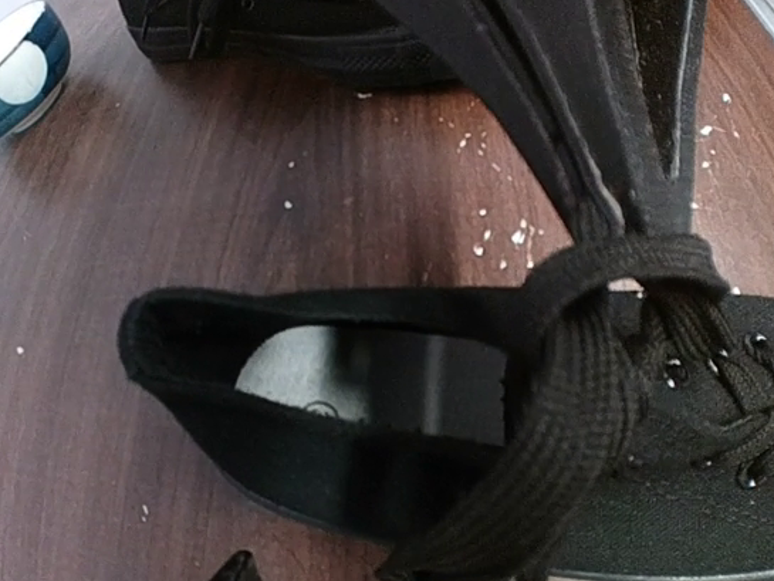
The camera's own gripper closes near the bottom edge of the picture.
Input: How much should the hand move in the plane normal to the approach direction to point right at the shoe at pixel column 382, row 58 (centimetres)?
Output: right by 0.5, up by 11.7
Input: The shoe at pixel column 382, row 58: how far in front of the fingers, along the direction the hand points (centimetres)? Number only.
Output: 15.1
